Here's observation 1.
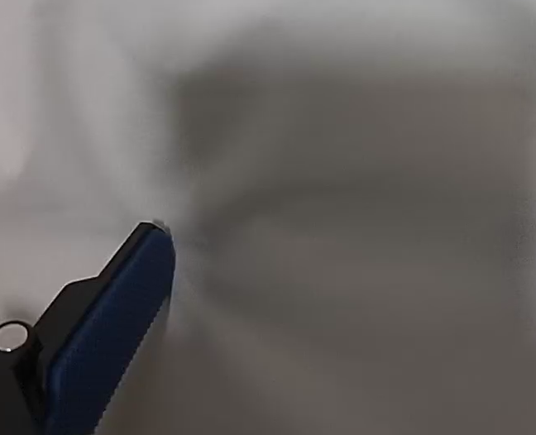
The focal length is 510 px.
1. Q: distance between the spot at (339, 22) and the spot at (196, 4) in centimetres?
roughly 3.9 cm
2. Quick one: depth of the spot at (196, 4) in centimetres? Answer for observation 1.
roughly 12.5 cm
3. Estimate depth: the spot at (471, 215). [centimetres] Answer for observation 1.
roughly 11.1 cm
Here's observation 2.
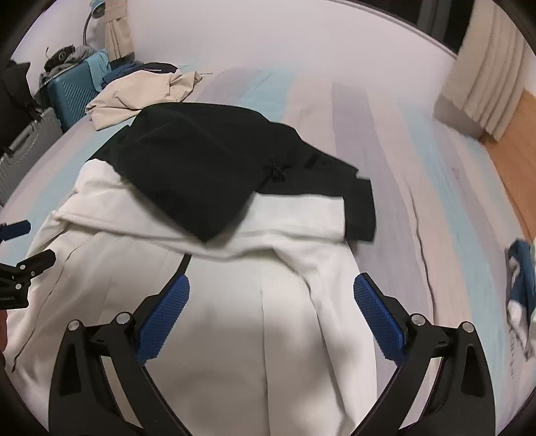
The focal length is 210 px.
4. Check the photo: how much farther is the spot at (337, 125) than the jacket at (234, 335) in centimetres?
roughly 31.5 cm
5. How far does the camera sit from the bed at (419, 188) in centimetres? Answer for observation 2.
roughly 44.4 cm
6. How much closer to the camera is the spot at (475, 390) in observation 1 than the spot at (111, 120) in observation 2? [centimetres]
35.3 cm
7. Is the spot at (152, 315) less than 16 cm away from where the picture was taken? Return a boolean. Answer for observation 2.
true
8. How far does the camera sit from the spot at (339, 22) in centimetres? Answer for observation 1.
roughly 11.5 cm
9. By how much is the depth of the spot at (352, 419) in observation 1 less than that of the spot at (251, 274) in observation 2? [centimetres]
16.0 cm
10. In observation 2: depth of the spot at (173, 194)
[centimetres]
roughly 23.6 cm
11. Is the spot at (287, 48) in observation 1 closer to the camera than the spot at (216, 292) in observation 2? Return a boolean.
true
